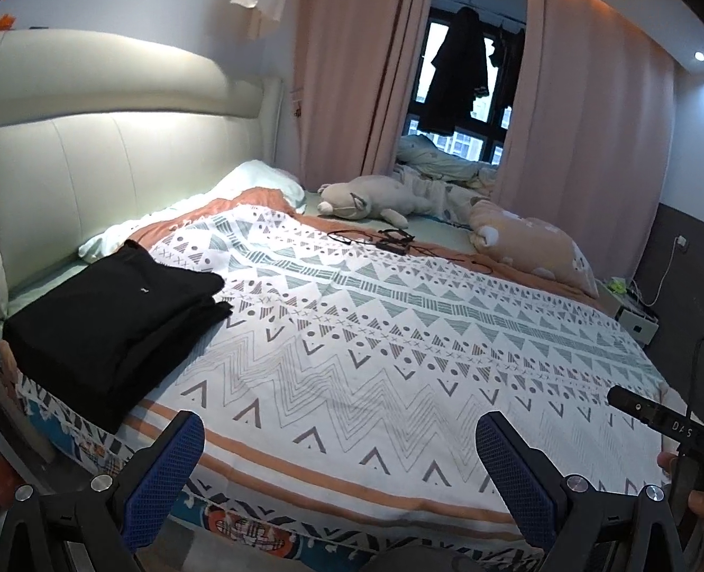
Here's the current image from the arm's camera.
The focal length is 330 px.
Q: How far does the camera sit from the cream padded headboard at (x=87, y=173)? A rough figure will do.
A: 562 mm
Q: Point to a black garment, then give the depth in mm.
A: (x=118, y=321), 326 mm
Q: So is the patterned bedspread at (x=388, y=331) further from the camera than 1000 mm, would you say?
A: no
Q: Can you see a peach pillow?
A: yes
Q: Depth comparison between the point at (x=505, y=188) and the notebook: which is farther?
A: I'd need a view that shows the notebook, and this one doesn't.
